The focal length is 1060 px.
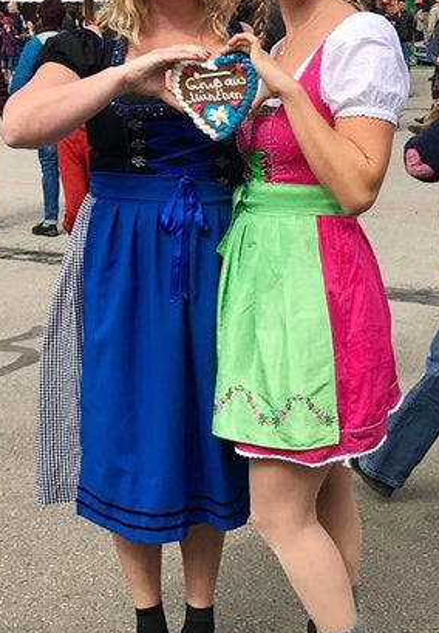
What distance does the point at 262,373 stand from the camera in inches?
82.7

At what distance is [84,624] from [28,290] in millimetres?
3734

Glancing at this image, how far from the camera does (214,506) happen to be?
2.31m

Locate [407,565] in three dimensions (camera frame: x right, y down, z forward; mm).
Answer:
(546, 723, 3076)

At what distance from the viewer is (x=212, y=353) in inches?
88.3

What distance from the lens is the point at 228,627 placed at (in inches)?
109

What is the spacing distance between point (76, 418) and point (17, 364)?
2.59 meters

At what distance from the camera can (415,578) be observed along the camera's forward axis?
9.87 ft

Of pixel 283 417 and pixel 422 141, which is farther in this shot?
pixel 422 141

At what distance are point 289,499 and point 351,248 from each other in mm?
523

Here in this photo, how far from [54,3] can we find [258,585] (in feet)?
17.0

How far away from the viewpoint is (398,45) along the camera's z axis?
6.74 feet

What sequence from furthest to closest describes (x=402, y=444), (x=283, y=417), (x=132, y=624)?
(x=402, y=444)
(x=132, y=624)
(x=283, y=417)

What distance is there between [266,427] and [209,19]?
2.90 ft

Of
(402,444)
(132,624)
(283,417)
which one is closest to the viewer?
(283,417)

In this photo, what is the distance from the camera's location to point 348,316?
2.08m

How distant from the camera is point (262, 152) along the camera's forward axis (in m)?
2.09

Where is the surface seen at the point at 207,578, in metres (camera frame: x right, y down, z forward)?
(-0.03, 0.61, 2.48)

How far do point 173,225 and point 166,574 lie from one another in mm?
1281

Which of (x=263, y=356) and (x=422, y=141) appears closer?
(x=263, y=356)

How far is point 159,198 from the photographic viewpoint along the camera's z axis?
2206 mm

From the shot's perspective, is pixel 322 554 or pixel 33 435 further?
pixel 33 435

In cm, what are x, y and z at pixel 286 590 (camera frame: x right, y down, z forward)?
(19, 76, 295)
